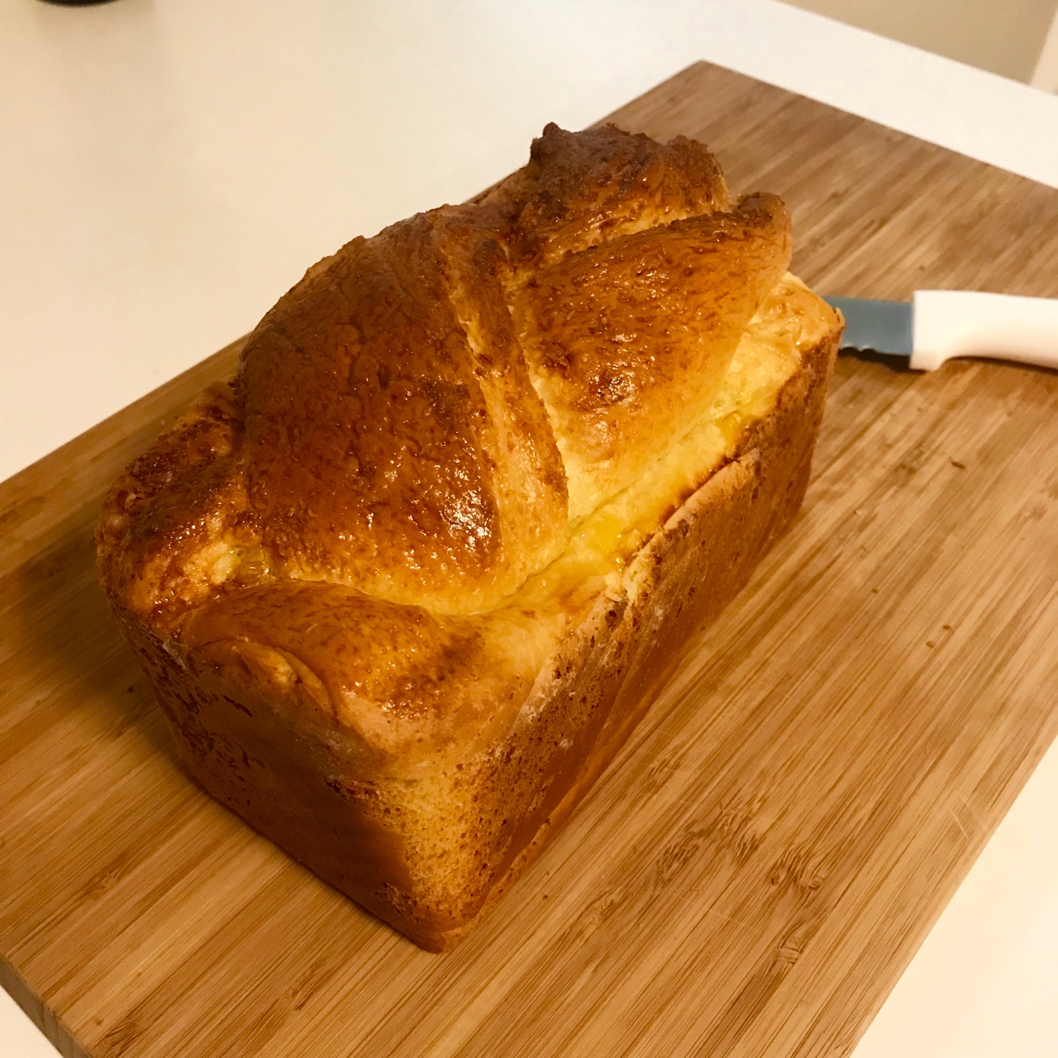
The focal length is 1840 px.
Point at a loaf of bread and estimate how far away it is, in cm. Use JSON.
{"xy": [472, 512], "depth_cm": 46.4}
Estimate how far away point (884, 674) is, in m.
0.570
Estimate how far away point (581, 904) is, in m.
0.512
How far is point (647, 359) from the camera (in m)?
0.506
